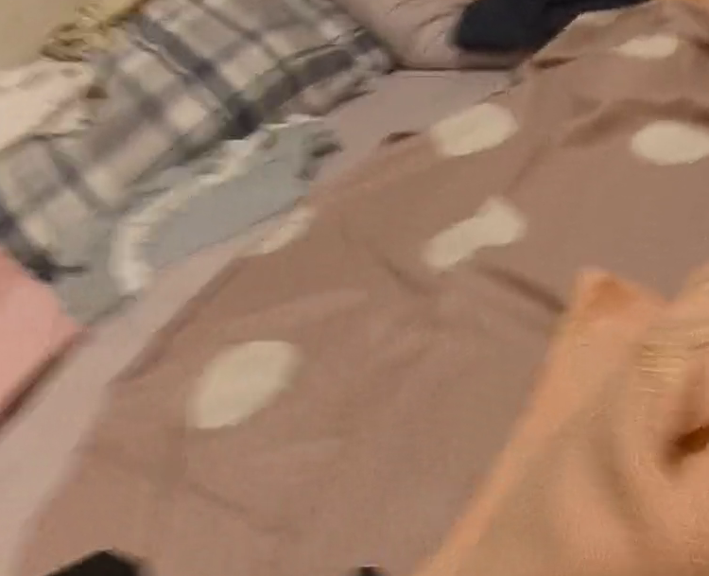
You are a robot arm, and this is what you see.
<question>Compute the depth difference, point (33, 365) minus point (118, 488). Answer in inches.</question>
<answer>Looks like 6.0in.</answer>
<question>Distance of point (375, 293) from the lens? Answer in inches.</question>
<answer>12.9in or so.</answer>
<question>Roughly how far is point (33, 365) from point (411, 536) in the actual scene? Answer in inches.</question>
<answer>Straight line: 14.7in.</answer>
